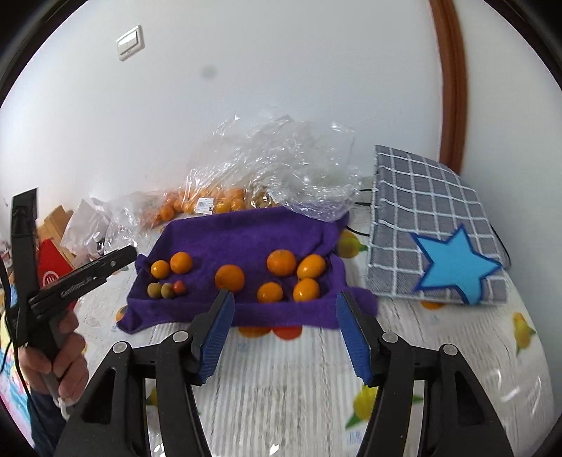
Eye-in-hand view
Operator: Estimate the camera's range to point (273, 126). Measure in metres. Round it.
Robot: 0.44 m.
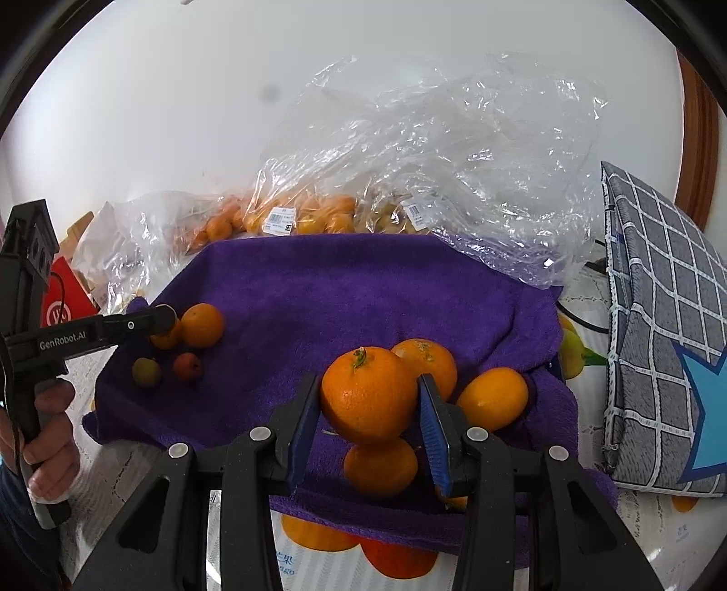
Operator: Estimate the camera's range to point (445, 274). Measure in metres. Round it.
Robot: 0.22 m.
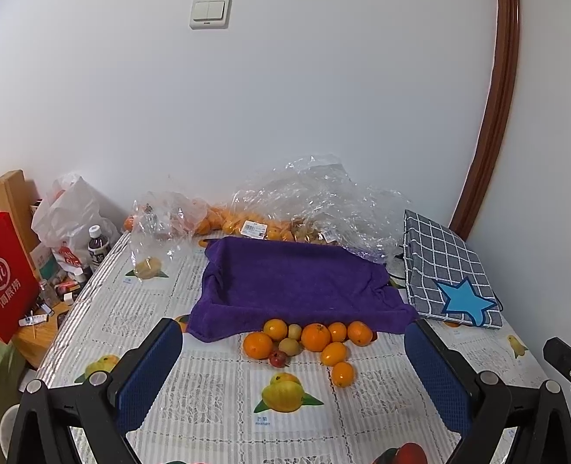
Operator: Estimate the camera's range to point (123, 151). Measure in metres. Round it.
Robot: 0.60 m.
